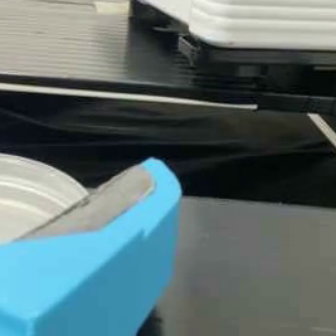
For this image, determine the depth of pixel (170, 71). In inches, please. approximately 16.4 inches
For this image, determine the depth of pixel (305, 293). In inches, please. approximately 7.4 inches
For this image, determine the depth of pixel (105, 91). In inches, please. approximately 15.0 inches
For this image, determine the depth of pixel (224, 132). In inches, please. approximately 30.5 inches
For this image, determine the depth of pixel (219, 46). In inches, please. approximately 12.7 inches
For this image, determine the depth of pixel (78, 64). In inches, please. approximately 16.2 inches
